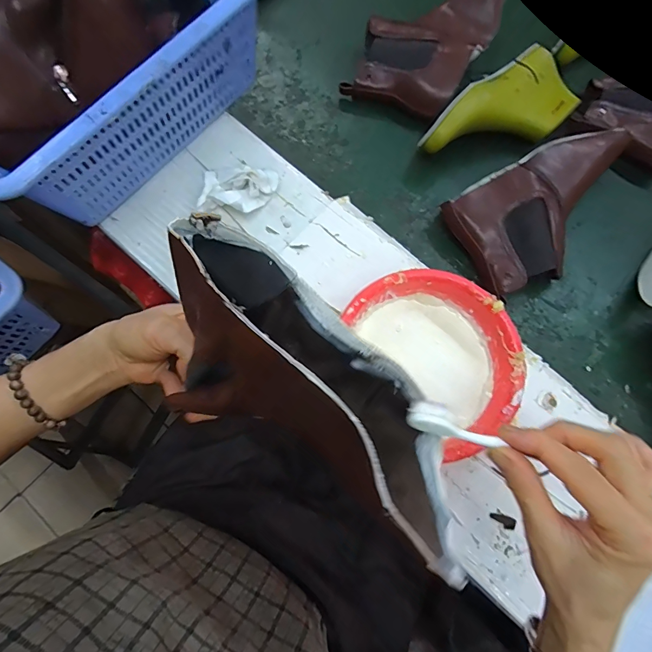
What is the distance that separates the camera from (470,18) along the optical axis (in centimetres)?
57.5

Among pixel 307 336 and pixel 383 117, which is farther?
pixel 383 117

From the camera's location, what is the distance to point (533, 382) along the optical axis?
45.8cm

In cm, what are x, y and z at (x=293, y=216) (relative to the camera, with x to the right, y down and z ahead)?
(-4.3, -14.3, 50.3)

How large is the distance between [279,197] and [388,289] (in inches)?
8.00

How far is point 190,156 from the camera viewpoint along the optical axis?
0.517 m

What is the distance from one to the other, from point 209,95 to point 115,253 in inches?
19.44

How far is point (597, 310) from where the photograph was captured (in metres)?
0.519

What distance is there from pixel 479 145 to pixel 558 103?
13.3cm

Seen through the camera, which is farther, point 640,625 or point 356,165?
point 356,165

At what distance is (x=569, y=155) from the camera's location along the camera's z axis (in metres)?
0.500

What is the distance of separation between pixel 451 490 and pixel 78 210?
53.0 cm

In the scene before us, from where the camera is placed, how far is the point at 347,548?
17.85 inches

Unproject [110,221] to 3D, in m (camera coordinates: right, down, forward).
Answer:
(-0.278, -0.135, 0.496)

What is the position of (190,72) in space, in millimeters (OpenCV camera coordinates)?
(-149, -278, 423)

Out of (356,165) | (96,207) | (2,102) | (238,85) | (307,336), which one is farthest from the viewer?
(356,165)

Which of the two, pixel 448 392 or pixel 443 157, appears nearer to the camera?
pixel 448 392

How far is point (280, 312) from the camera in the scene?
24.4cm

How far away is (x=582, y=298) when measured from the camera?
0.521m

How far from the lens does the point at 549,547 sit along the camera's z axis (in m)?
0.241

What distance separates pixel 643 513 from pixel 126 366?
0.368 metres

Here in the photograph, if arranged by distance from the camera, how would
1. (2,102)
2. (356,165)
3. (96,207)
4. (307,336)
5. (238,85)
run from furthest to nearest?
(356,165) → (238,85) → (96,207) → (2,102) → (307,336)

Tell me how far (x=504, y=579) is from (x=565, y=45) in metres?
0.738
